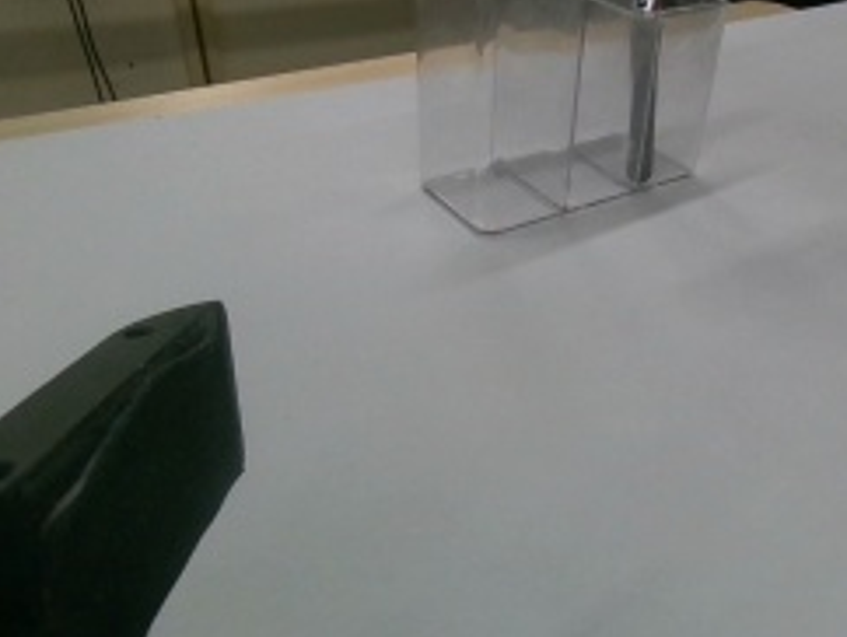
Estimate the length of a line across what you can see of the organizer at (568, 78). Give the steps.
True span ≈ 13.5 cm
Edges: (421, 100), (723, 7)
Span in the image = √((723 − 421)² + (100 − 7)²) = 316 px
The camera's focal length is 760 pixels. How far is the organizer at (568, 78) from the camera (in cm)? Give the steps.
Distance = focal length × true span ÷ span in the image = 760 × 13.5 ÷ 316 = 32.5 cm
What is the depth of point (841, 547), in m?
0.20
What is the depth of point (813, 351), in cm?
26.7
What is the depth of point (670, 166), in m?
0.36
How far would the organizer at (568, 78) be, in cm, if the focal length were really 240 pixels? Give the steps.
Distance = focal length × true span ÷ span in the image = 240 × 13.5 ÷ 316 = 10.3 cm
